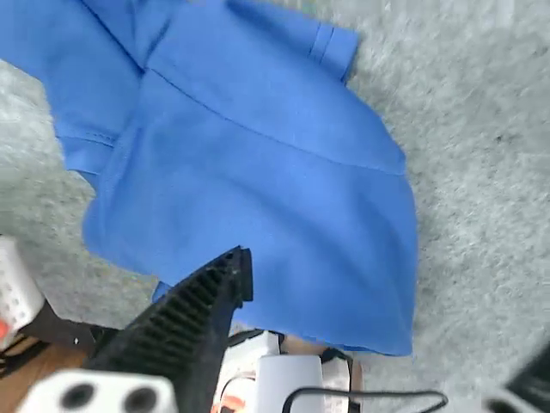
The range from the camera to pixel (499, 64) is 18.1 cm.
Measured in 3D, the distance from pixel (500, 58) to pixel (107, 108) is 18.3 cm.
The photo places pixel (472, 58) at a depth of 18.0 cm.
